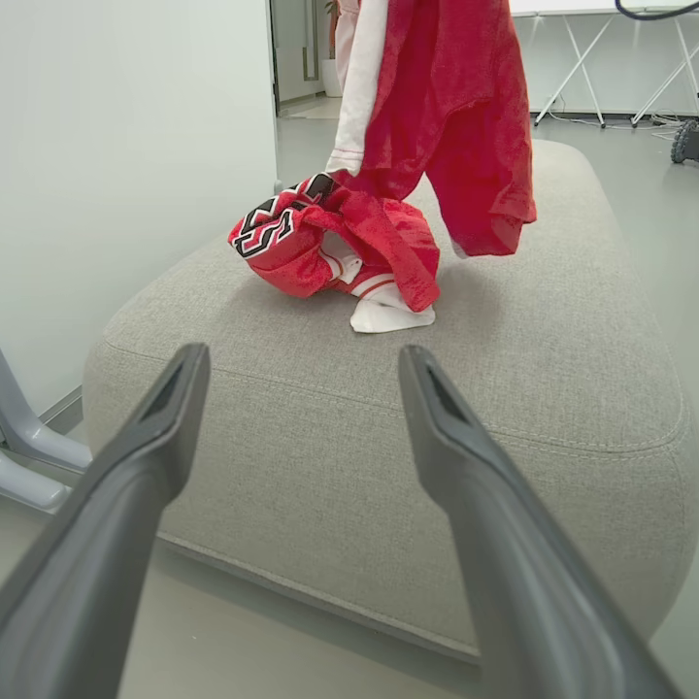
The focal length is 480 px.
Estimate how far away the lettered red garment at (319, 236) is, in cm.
40.3
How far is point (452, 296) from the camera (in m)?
0.429
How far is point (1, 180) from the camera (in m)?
0.642
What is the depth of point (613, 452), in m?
0.315
